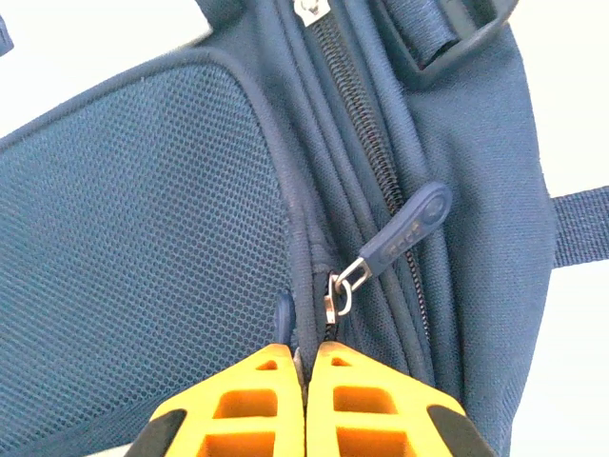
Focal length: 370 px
1. Estimate how far from the lens the surface at <271, 327> is.
11.4 cm
2. Estimate how far from the lens the surface at <595, 237> is.
12.1 cm
3. Estimate how far from the lens the surface at <599, 331> is.
12.0 cm
4. Estimate how far from the lens the surface at <281, 228> is.
11.6 cm
5. Estimate how far from the lens the surface at <217, 327> is.
11.9 cm
6. Estimate how far from the lens the surface at <543, 145> is.
12.7 cm
7. camera to the surface at <440, 436> distance pls
5.5 cm
